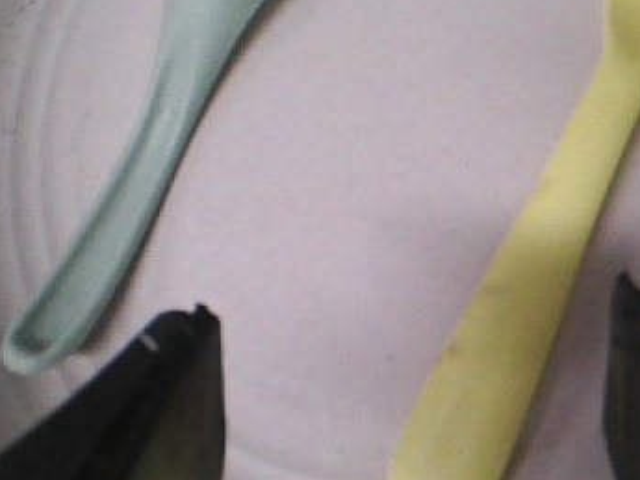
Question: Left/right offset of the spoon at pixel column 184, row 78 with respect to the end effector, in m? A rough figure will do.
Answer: My estimate is 0.05 m left.

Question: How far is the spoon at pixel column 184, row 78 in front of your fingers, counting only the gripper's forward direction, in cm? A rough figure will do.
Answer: 11 cm.

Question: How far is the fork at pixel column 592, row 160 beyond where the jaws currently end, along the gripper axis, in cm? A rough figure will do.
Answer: It's 8 cm.

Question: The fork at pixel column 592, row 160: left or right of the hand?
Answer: Pretty sure it's right.

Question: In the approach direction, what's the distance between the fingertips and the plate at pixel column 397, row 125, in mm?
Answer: 103 mm along the approach axis.

